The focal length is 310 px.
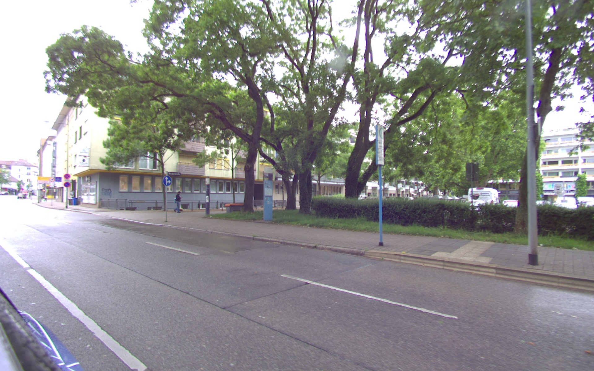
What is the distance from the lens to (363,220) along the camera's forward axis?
44.4ft

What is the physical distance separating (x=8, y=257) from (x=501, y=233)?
1511 cm

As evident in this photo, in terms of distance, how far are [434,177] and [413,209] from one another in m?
30.6

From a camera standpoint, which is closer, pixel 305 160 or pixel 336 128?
pixel 305 160

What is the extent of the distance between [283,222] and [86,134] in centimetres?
2764

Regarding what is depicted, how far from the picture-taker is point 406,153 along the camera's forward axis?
19.7 meters

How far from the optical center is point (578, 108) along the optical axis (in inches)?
496

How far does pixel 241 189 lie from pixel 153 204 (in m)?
16.0

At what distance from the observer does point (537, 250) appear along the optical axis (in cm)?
770

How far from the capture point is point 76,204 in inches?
1641

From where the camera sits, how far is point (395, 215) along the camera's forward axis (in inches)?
553

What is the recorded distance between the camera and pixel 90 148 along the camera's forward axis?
99.2 feet

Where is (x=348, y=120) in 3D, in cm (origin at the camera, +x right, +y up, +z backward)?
(397, 446, -2196)

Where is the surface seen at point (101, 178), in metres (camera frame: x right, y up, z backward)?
(-19.68, 0.59, -31.71)

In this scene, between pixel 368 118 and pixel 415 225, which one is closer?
pixel 415 225

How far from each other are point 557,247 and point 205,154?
100 feet

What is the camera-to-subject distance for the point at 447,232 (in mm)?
11412

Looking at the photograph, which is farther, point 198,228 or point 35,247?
point 198,228

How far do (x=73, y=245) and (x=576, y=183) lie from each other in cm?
10277

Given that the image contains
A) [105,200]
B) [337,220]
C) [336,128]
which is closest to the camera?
[337,220]

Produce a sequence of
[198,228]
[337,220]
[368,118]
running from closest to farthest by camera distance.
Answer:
[198,228]
[337,220]
[368,118]

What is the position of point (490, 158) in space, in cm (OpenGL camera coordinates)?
(3226, 407, -5022)

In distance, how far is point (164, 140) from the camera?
937 inches
